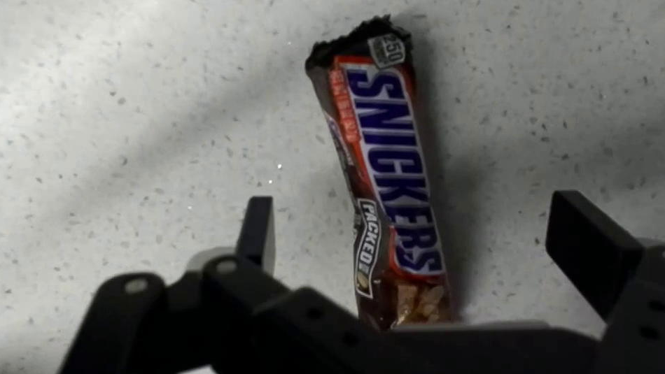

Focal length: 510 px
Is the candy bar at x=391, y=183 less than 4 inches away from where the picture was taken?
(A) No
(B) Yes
A
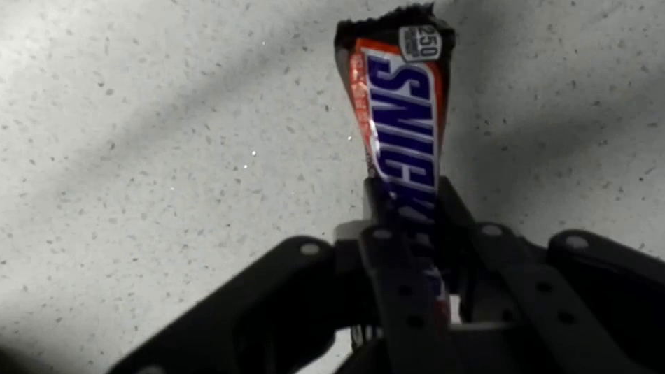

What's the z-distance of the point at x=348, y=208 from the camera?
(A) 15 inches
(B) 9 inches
B
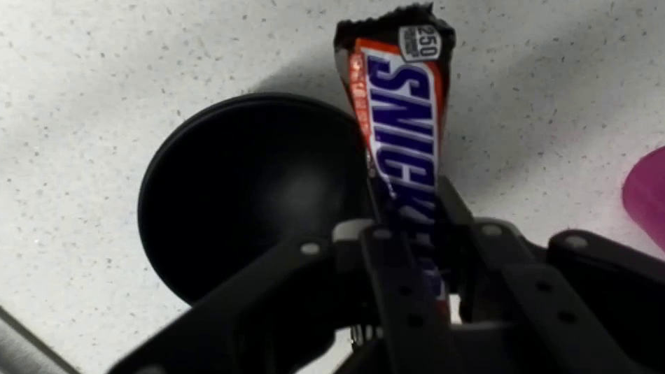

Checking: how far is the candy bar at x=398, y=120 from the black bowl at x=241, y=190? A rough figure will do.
5 inches
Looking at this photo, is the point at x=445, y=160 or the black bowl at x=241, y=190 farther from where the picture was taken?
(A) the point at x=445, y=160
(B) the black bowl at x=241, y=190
A
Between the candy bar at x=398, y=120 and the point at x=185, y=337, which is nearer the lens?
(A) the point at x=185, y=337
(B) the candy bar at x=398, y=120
A
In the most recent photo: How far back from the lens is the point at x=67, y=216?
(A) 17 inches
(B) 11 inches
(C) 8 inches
B
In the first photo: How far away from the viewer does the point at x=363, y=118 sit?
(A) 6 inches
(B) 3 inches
A
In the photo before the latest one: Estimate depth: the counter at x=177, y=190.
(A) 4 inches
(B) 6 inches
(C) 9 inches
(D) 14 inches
C
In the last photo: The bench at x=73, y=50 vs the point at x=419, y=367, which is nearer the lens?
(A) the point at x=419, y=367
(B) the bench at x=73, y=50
A
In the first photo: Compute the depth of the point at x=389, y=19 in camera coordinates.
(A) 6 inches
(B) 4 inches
A
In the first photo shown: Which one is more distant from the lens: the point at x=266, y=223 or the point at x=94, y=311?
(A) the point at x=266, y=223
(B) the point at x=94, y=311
A
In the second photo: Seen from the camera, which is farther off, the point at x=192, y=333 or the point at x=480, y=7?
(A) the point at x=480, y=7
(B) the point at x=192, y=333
A
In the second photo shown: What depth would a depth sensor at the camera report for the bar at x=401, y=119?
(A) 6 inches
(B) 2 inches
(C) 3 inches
A
